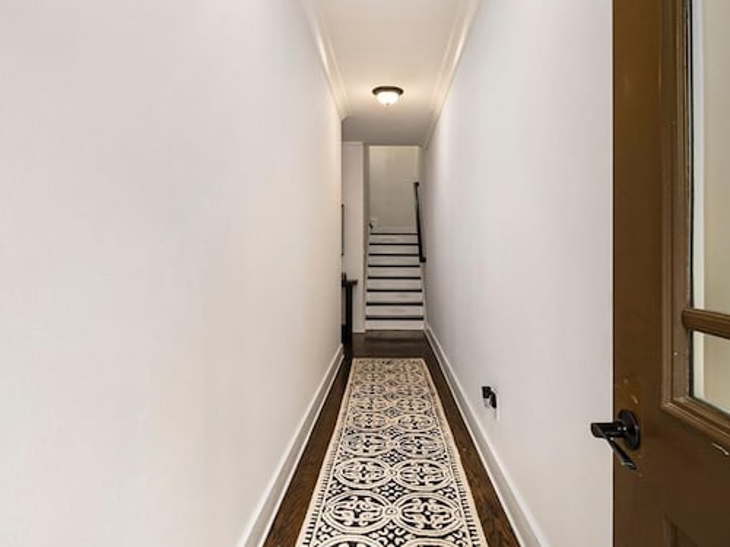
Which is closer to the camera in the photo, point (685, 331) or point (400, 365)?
point (685, 331)

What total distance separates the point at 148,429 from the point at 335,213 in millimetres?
3599

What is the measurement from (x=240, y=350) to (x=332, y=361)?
2.65 meters

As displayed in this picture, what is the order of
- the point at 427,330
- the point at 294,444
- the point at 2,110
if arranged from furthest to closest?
the point at 427,330 → the point at 294,444 → the point at 2,110

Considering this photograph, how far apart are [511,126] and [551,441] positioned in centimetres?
128

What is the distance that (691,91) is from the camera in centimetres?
67

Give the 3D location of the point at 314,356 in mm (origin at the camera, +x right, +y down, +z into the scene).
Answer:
(-337, 562, 3313)

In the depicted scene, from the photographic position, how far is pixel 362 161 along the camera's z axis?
6.64 m

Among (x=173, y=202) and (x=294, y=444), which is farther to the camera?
(x=294, y=444)

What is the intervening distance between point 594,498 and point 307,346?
2014mm

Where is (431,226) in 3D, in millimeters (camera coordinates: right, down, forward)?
(844, -591, 6071)

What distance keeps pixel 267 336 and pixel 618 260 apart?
147cm

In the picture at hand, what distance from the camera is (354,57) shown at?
376cm

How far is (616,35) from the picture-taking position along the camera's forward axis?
86 cm

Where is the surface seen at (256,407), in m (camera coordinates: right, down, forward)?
(-0.40, 0.50, 1.84)

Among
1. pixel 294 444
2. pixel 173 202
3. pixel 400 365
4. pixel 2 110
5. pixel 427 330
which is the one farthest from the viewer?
pixel 427 330

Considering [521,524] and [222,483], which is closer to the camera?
[222,483]

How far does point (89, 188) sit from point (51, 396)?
1.10 ft

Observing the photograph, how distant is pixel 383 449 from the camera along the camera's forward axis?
2.71 metres

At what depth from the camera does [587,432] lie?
1.28 meters

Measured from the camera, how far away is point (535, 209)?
5.67 feet

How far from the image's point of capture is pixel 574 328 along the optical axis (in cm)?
136

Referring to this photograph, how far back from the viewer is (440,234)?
5005mm
